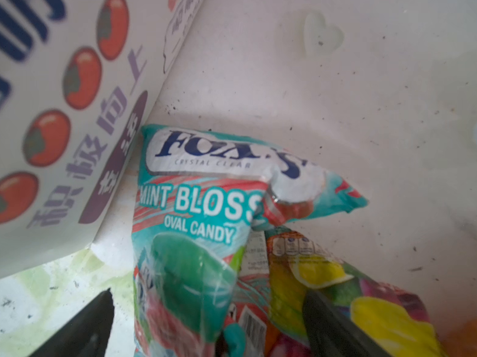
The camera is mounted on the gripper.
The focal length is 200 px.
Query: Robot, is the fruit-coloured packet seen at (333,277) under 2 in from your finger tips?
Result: no
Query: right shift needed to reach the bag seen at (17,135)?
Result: no
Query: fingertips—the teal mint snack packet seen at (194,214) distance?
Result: 0.043 m
